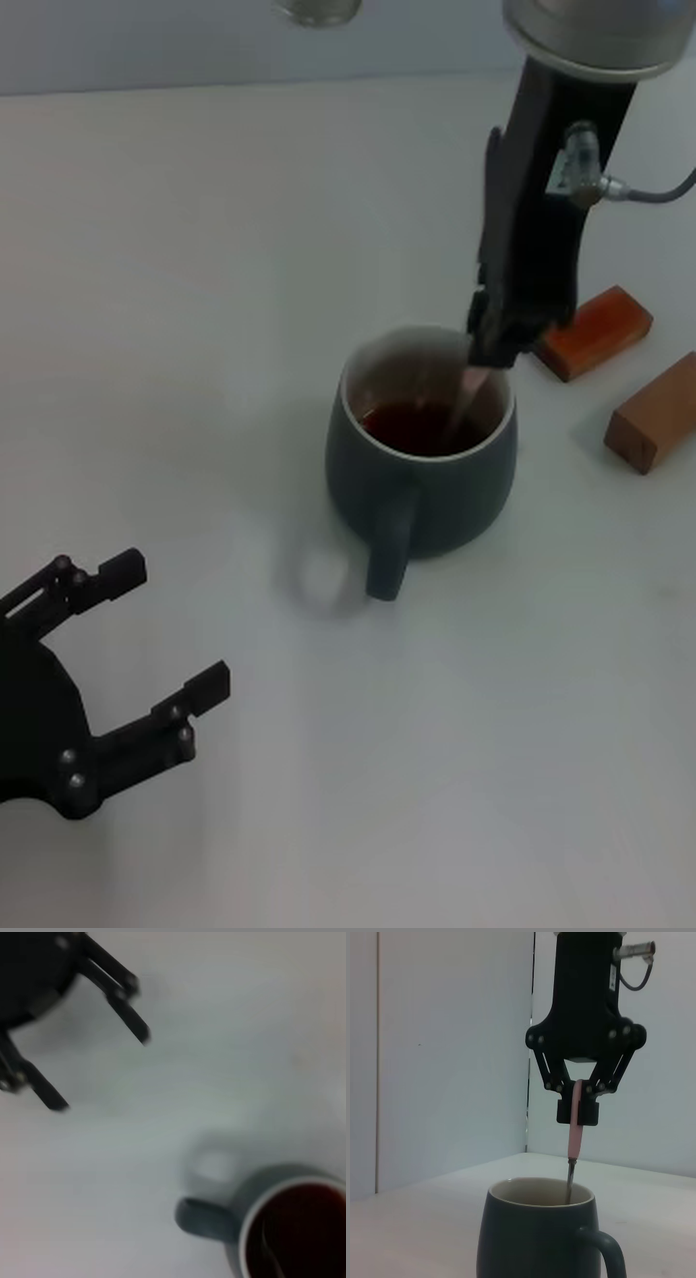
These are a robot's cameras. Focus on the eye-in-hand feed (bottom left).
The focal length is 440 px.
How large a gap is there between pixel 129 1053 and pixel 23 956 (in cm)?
12.3

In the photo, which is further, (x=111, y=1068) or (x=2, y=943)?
(x=111, y=1068)

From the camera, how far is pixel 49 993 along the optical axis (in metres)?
0.223

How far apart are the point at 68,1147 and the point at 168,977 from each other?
0.493 feet

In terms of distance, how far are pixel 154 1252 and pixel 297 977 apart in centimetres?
23.0

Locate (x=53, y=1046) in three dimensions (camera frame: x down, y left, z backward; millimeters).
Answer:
(-44, 91, -338)

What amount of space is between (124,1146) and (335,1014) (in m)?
0.187

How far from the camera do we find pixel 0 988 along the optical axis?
0.731ft

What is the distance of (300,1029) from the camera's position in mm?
326

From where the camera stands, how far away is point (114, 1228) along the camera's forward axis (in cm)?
31.8

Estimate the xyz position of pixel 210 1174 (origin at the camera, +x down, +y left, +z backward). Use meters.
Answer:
(0.051, -0.028, -0.318)

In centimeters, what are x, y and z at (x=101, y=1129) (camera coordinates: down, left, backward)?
(1.9, 5.3, -32.8)

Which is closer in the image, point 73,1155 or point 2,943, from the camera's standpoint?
point 2,943

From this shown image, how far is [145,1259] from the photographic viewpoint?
314mm

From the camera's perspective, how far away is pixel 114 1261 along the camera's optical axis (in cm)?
31.5

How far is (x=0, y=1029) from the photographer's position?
0.769 ft

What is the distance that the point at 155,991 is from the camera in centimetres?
33.8

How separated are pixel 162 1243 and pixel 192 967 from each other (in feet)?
0.681

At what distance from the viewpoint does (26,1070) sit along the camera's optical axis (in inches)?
9.45

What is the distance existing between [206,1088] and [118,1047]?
0.243ft
